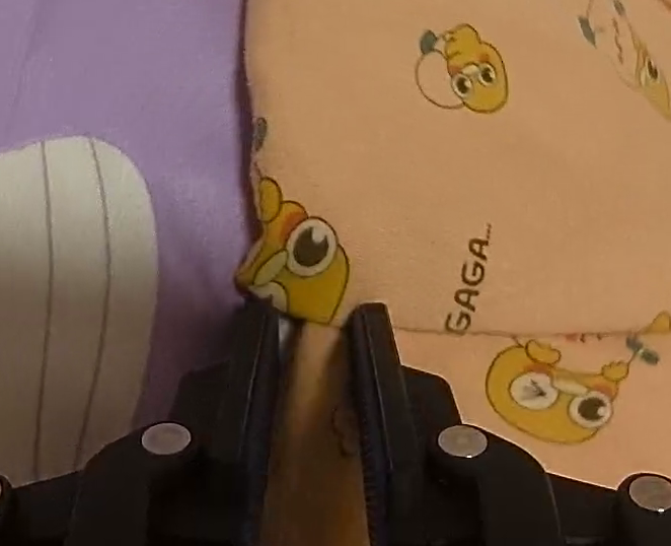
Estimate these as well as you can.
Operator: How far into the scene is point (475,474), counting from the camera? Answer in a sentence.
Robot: Its depth is about 77 mm.
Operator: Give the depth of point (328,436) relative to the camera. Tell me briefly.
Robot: Looks like 110 mm.
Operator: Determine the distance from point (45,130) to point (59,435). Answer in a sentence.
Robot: That's roughly 59 mm.
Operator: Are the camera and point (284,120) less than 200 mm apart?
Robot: yep
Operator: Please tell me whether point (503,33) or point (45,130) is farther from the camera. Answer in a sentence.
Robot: Point (503,33) is more distant.
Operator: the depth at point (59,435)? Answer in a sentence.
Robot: I'd estimate 97 mm.
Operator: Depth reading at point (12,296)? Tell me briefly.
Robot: 101 mm.
